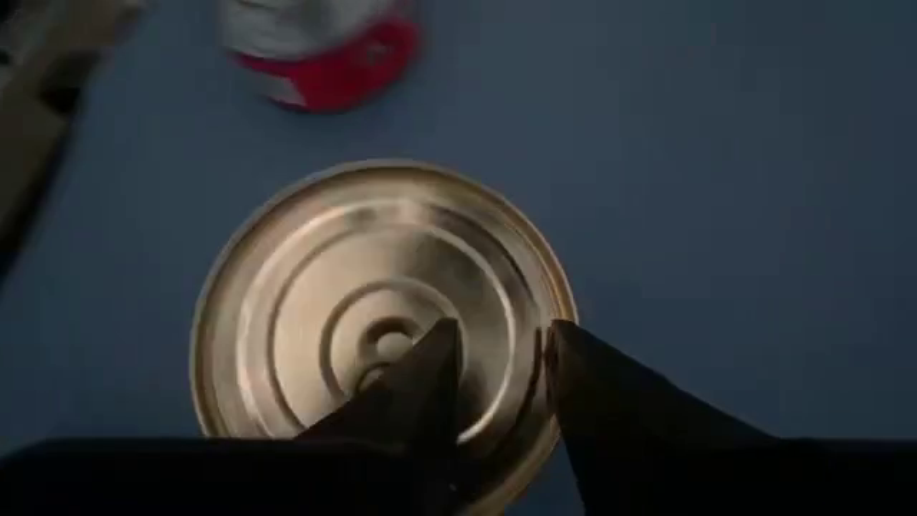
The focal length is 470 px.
### The red-labelled can @ 307,48 — how much sideways and how much up or down to line up? (Unit: mm) Answer in JSON. Positive means right and down.
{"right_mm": -64, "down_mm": -68}

### How far away from the viewer does the red-labelled can @ 307,48 sit? (Unit: mm) Answer in JSON.
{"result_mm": 159}

